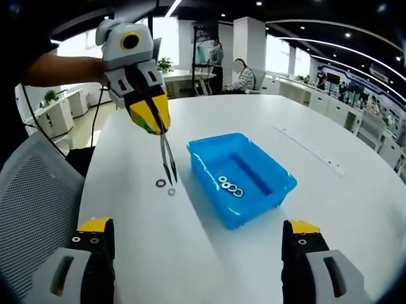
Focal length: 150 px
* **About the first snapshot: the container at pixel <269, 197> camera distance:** 6.6 in.
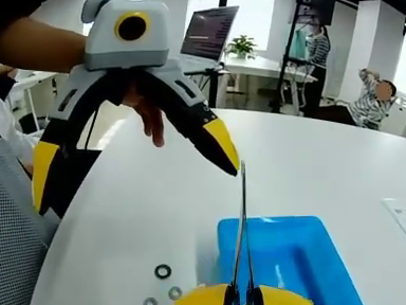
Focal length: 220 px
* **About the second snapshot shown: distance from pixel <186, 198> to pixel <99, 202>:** 5.5 in.
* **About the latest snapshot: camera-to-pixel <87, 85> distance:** 6.5 in.
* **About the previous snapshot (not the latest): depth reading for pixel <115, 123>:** 19.4 in.
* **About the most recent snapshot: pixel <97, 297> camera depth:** 7.3 in.
